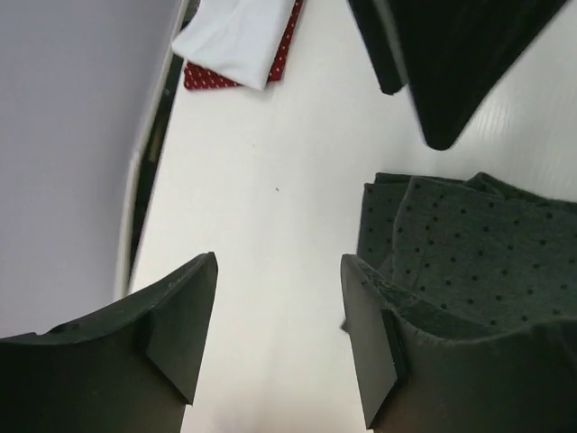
What depth does the camera see the surface at 233,123 at?
Answer:
approx. 52.6 cm
What depth does the camera see the surface at 114,275 at?
Answer:
approx. 64.0 cm
What depth does the camera see the surface at 276,141 at?
Answer:
approx. 48.3 cm
What depth does the camera see the white skirt at pixel 234,35 at?
Answer:
approx. 49.2 cm
What depth does the camera see the red skirt at pixel 206,79 at?
Answer:
approx. 55.5 cm
